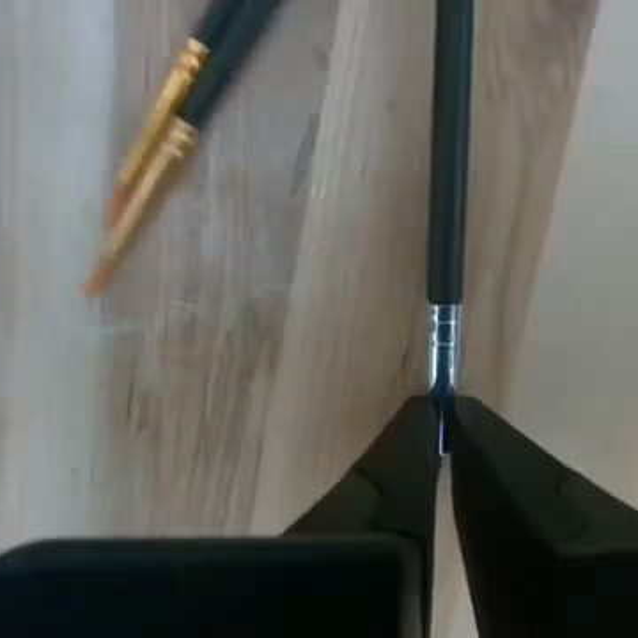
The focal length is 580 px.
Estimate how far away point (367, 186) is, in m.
0.096
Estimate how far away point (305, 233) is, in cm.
9.7
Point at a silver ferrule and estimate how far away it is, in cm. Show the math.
Pixel: (445, 312)
Opposite edges: (444, 305), (444, 394)
Apparent size = 394 - 305 = 89 px
Real size ~ 1.6 cm
Depth = focal length * real size / apparent size = 580 * 1.6 / 89 = 10.4 cm
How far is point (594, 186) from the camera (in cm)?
9.9
